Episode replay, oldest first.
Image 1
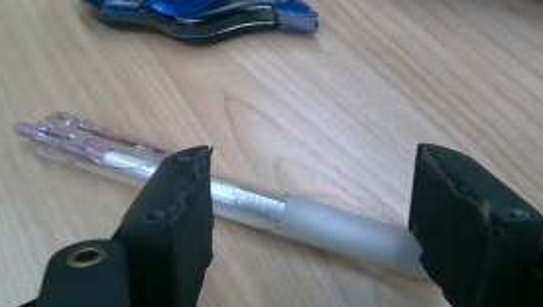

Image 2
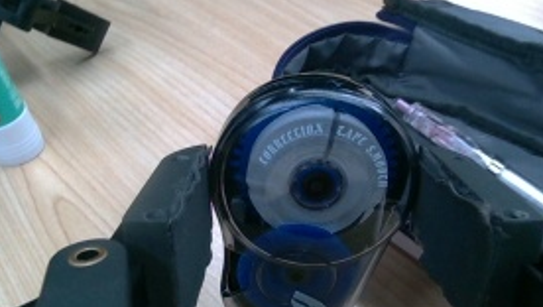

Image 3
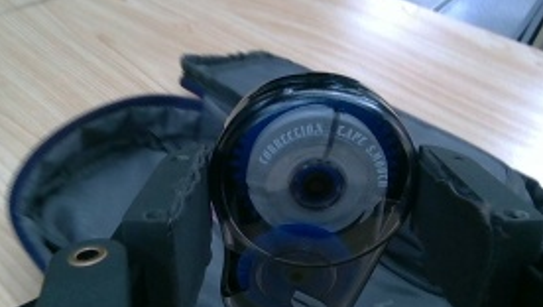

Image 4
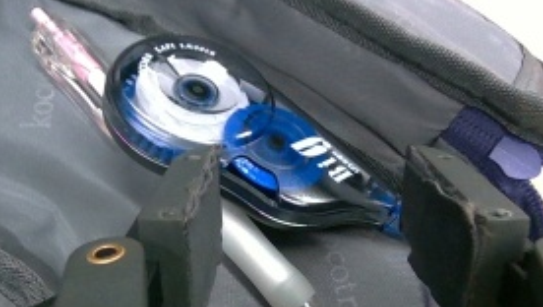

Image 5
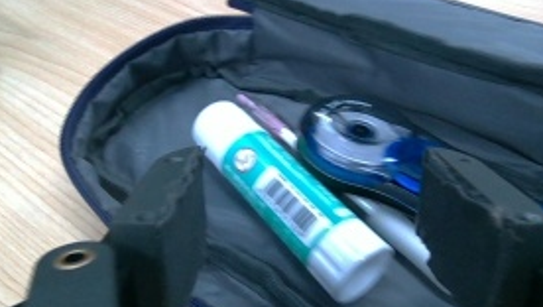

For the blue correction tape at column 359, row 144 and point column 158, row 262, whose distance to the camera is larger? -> the blue correction tape at column 359, row 144
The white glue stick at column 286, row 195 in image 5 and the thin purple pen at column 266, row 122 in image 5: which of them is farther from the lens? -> the thin purple pen
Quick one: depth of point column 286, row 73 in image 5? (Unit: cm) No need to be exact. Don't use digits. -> twenty-three centimetres
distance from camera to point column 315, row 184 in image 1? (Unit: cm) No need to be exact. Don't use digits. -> thirteen centimetres
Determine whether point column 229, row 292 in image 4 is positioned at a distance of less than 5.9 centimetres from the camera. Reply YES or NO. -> NO
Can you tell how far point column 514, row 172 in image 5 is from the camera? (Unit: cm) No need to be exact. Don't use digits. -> seventeen centimetres
